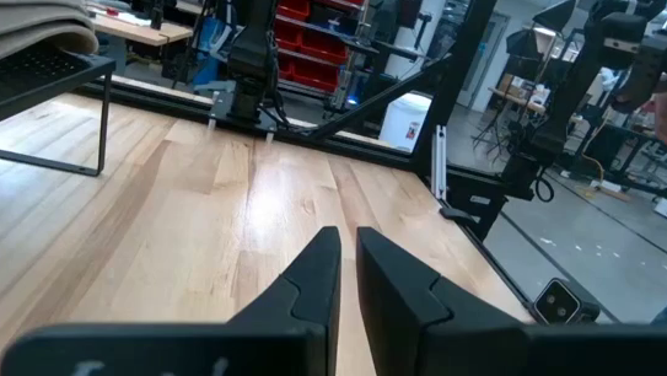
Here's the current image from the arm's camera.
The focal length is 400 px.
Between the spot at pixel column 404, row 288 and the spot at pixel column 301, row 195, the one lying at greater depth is the spot at pixel column 301, row 195.
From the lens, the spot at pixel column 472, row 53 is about 73.2 centimeters away.
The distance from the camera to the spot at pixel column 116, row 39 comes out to 191.7 centimeters.
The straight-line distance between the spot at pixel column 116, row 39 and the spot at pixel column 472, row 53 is 186.1 centimeters.
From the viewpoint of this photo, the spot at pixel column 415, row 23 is 422.0 centimeters away.
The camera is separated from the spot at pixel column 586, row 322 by 41.0 centimeters.
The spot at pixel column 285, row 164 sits 66.4 centimeters from the camera.
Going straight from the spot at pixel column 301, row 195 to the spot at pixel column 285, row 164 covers 11.1 centimeters.
